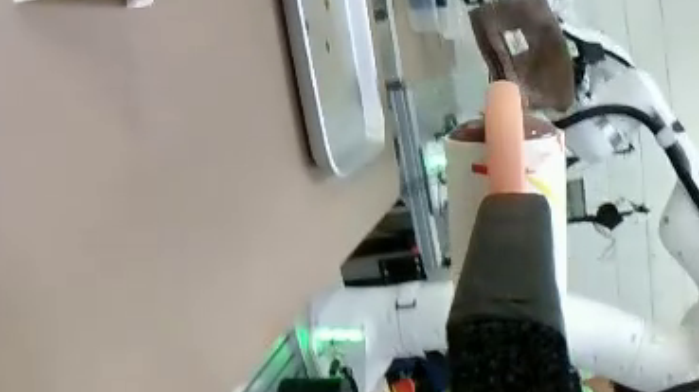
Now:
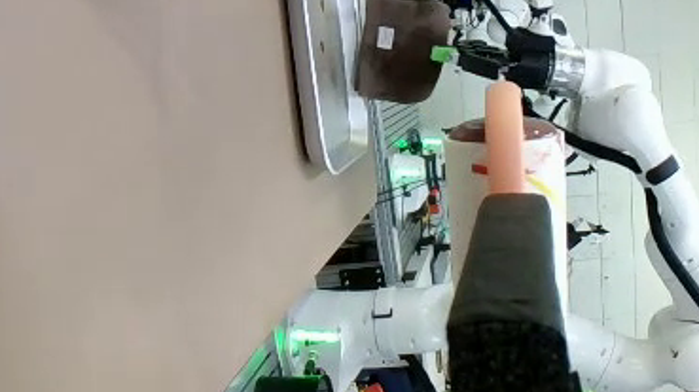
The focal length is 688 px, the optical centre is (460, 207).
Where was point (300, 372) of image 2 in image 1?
[325, 371]
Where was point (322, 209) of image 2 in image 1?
[333, 211]
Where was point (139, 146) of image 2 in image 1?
[113, 172]
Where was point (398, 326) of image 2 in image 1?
[422, 322]
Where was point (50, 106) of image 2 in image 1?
[10, 146]
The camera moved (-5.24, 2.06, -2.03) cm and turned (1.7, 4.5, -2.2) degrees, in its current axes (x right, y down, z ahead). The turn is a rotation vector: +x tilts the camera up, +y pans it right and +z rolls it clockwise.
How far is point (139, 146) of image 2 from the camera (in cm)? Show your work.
Match in image 1: (113, 172)
Lens distortion: too large to triangulate
Depth by eye ≈ 43.6 cm
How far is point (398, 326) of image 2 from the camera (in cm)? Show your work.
Match in image 1: (422, 322)
Lens distortion: small
Corrected for the turn = (422, 322) rotated by (-1.7, -4.5, 2.2) degrees = (362, 341)
Disparity in x = 362 - 398 = -36 px
Pixels from centre = 362 - 460 = -98 px
Depth = (focal length * move right - pixels from centre * move ahead) / disparity = (688 * (-5.24) - (-98) * (-2.03)) / (-36) = (-3605.12 - 198.94) / (-36) = -3804.06 / (-36) = 105.7 cm
